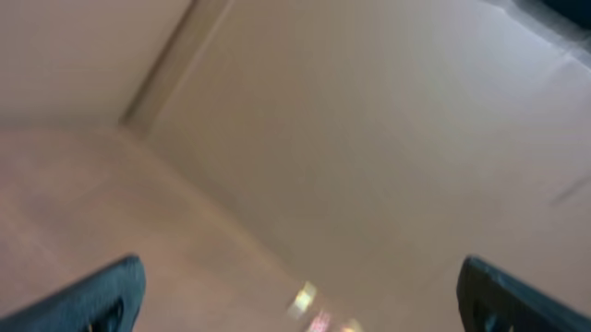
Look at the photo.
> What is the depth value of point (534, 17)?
Its depth is about 56 cm.
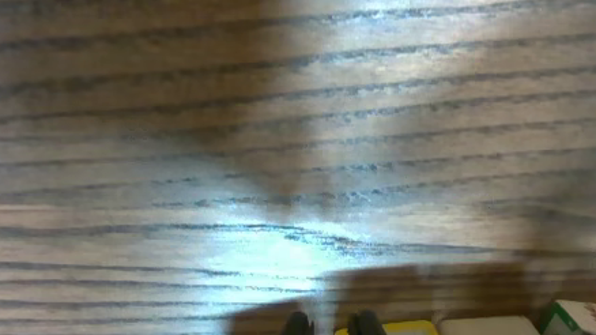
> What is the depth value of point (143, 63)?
Its depth is about 9 cm.
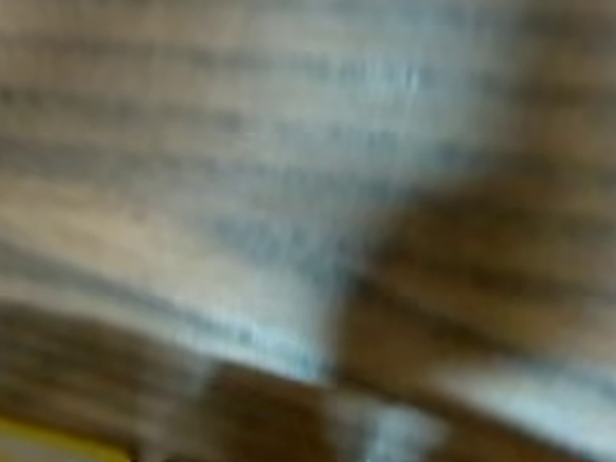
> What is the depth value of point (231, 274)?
Its depth is about 11 cm.
